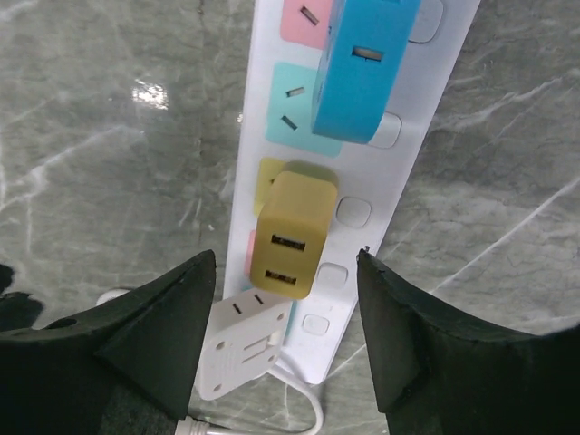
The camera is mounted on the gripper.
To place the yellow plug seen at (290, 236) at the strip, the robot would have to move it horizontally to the right in the image.
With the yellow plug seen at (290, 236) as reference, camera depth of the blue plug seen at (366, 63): closer.
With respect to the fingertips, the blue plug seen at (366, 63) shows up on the right side of the frame.
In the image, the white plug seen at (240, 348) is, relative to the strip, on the left.
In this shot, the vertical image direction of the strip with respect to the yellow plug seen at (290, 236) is up.
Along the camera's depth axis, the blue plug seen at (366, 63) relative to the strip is closer.
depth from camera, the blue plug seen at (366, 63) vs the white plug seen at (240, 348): closer
